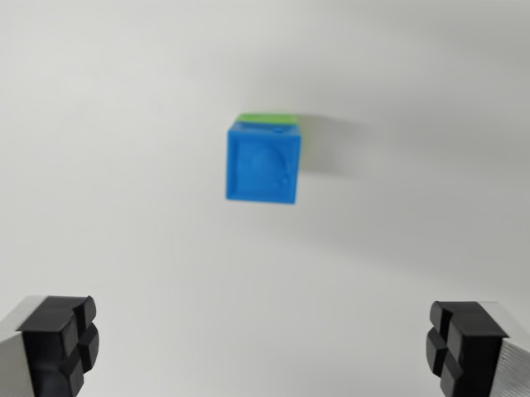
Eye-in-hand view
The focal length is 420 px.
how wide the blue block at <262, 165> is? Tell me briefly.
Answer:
About 2.1 inches across.
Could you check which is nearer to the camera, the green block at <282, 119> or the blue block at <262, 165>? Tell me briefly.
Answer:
the blue block
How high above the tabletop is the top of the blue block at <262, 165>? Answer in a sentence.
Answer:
Its top is 4.1 inches up.
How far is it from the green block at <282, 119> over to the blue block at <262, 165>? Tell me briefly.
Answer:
Looks like 2.9 inches.
